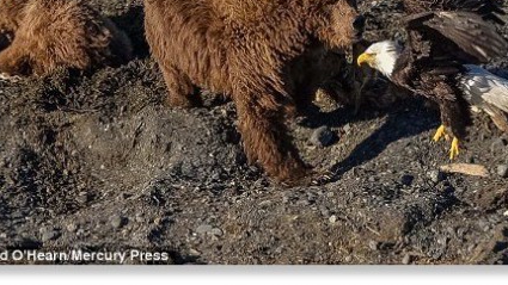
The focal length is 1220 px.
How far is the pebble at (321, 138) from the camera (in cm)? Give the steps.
Edge pixels: (309, 137), (338, 137)
Physical size ~ 21.0 cm
Apparent size = 338 - 309 = 29 px
Distance = focal length * physical size / apparent size = 1220 * 21.0 / 29 = 883.4 cm
